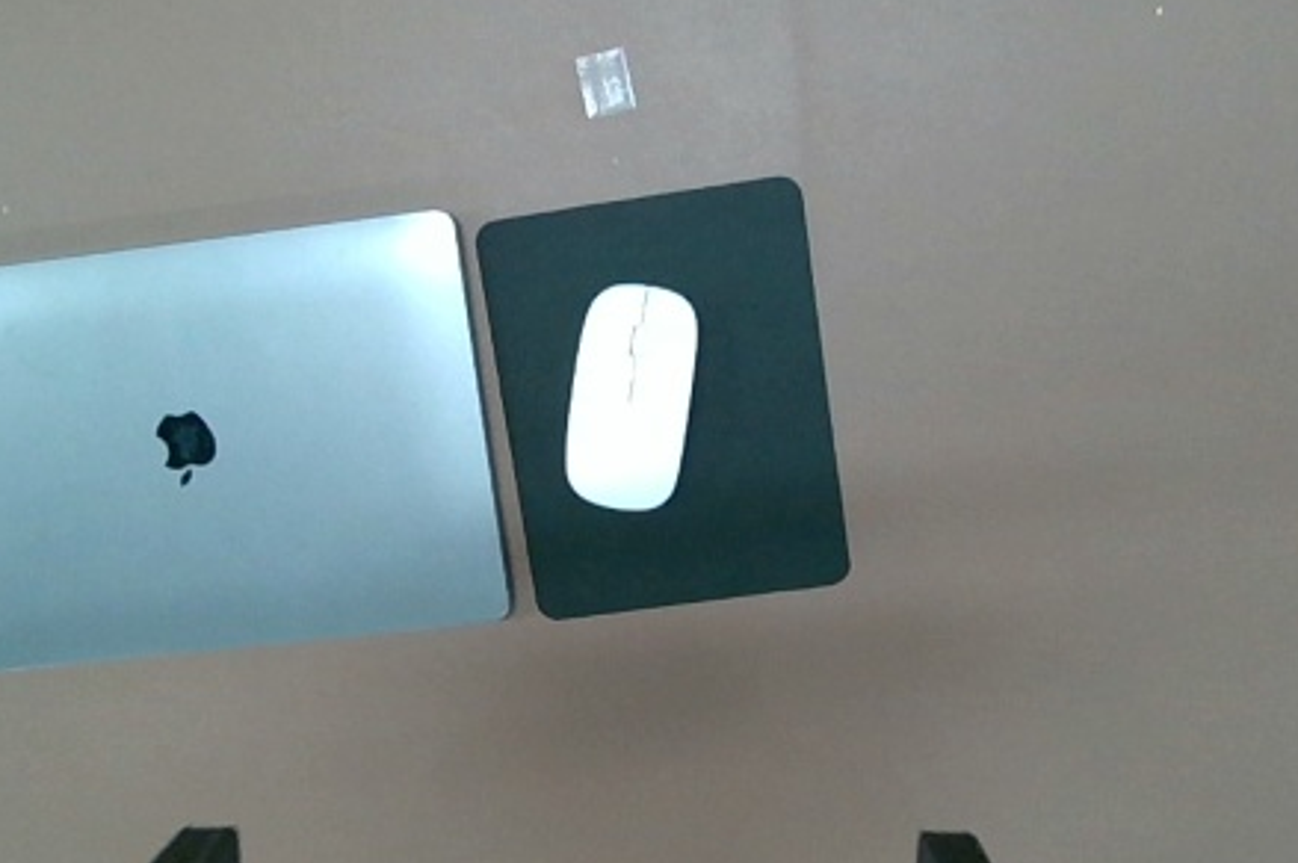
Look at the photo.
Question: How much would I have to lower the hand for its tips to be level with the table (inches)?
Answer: 16.6 inches

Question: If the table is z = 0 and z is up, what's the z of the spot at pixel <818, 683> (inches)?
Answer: 0.0 inches

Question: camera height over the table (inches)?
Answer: 22.5 inches

